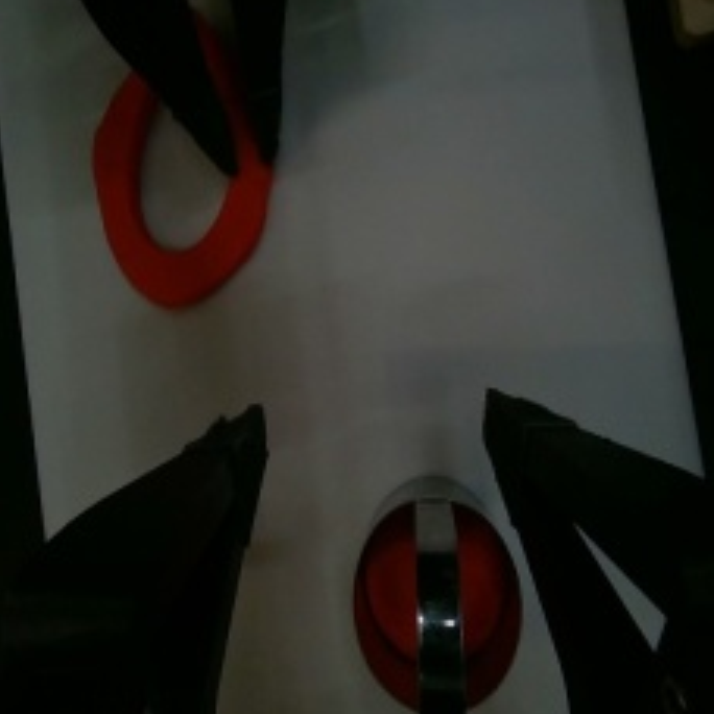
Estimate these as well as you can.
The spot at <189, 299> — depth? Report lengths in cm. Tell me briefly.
Seen from the camera, the spot at <189, 299> lies at a depth of 20.2 cm.
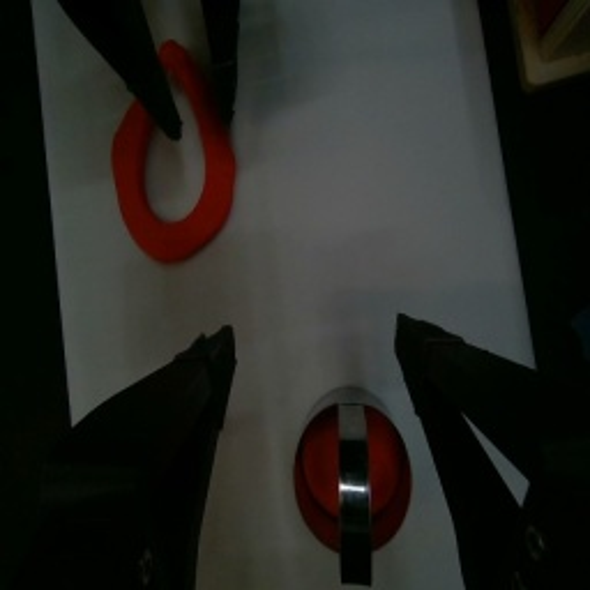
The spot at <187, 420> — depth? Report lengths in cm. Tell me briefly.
Seen from the camera, the spot at <187, 420> lies at a depth of 9.7 cm.
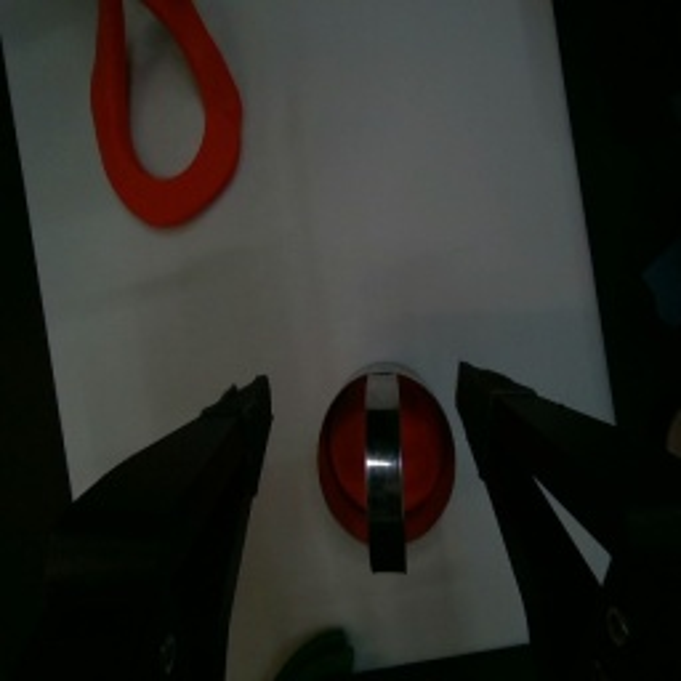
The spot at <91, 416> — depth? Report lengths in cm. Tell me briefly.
Seen from the camera, the spot at <91, 416> lies at a depth of 21.1 cm.
